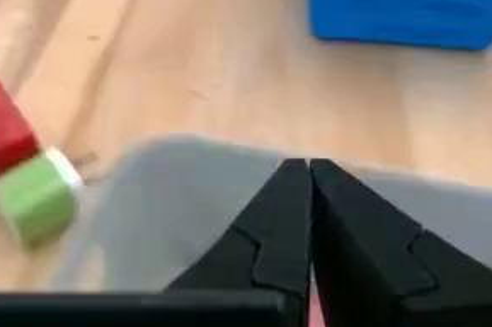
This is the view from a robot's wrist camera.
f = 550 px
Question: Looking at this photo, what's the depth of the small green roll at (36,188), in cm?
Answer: It's 24.4 centimeters away.

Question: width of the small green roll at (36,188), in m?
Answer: Something like 0.036 meters.

